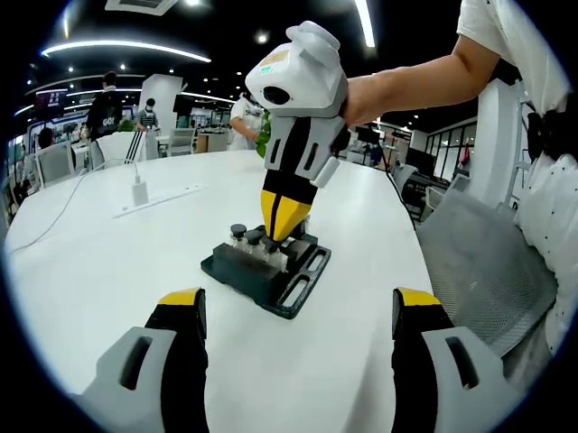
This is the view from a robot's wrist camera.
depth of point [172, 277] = 19cm
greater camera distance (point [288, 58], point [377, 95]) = point [377, 95]
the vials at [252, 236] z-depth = 20cm
